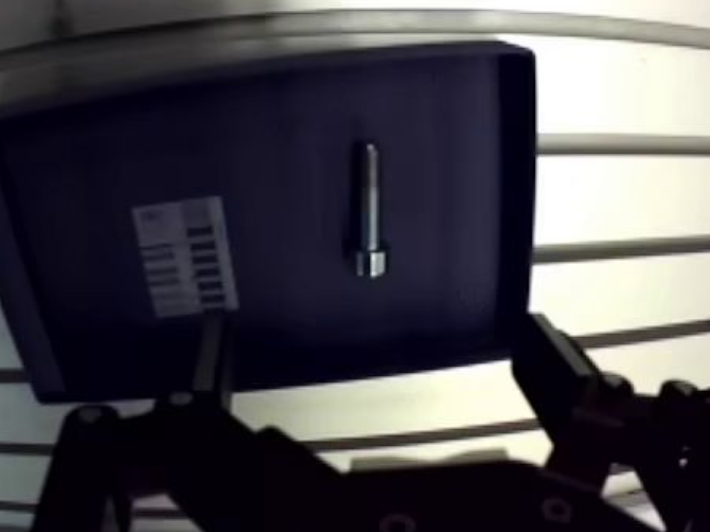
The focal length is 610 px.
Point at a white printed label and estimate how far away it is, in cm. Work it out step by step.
Location: (188, 256)
Endpoints: (143, 265), (229, 251)
Apparent size = √((229 − 143)² + (265 − 251)²) = 87 px
Real size ≈ 3.6 cm
Distance from the camera = focal length × real size ÷ apparent size = 610 × 3.6 ÷ 87 = 25.2 cm
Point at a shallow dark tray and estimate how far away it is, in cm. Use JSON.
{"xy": [232, 92], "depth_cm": 21.6}
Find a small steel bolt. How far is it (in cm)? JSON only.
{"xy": [366, 210], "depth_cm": 22.6}
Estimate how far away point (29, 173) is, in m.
0.23
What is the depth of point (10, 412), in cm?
29.3
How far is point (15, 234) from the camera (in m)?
0.22
